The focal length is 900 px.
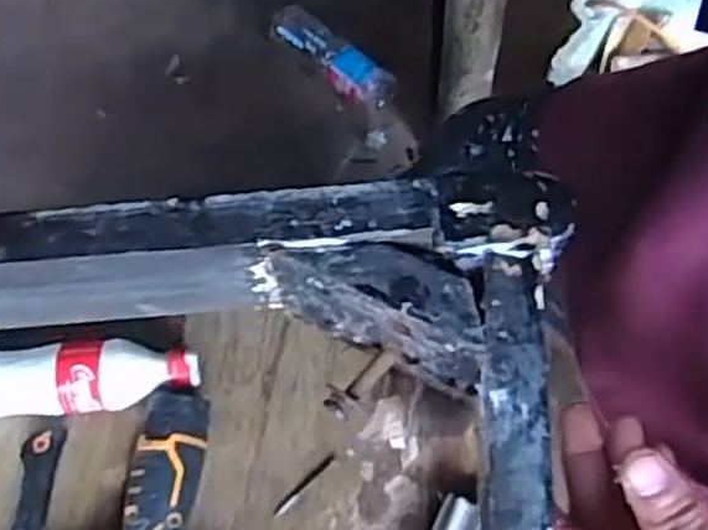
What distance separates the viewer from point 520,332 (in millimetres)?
326

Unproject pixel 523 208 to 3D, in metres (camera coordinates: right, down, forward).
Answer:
(0.066, -0.022, 0.340)

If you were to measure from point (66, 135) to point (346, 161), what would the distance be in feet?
1.405

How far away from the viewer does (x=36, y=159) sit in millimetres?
1362

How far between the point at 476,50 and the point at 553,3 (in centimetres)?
38.0

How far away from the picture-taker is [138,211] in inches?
13.86

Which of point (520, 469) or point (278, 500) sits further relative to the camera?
point (278, 500)

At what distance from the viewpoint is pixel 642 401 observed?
0.517 m

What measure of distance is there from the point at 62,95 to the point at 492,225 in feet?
4.003

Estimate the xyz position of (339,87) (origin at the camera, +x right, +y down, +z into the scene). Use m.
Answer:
(-0.021, -0.281, 1.386)

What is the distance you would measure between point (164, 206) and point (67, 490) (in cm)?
47.0

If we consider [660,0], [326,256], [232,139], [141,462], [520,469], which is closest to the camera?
[520,469]

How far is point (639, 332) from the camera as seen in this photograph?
487 mm

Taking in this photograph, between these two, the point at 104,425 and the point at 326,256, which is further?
the point at 104,425

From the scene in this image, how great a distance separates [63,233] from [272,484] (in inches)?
16.87

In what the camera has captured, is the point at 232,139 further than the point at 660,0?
Yes

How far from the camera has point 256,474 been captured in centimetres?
73.9

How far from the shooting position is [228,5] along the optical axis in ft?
4.922

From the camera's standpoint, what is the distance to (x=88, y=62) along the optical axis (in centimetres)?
145.3

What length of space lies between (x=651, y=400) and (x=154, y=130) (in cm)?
103.8

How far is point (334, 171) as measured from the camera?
136.2cm

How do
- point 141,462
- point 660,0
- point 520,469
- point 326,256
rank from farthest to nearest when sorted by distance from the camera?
1. point 660,0
2. point 141,462
3. point 326,256
4. point 520,469

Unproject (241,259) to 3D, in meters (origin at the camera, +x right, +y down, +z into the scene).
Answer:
(-0.044, -0.003, 0.359)
